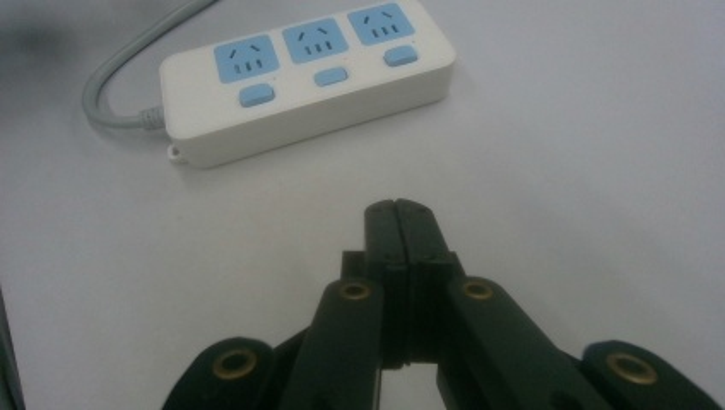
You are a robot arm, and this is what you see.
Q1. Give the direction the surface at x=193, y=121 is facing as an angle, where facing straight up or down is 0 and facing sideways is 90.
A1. 1°

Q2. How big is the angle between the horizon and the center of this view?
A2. 62°

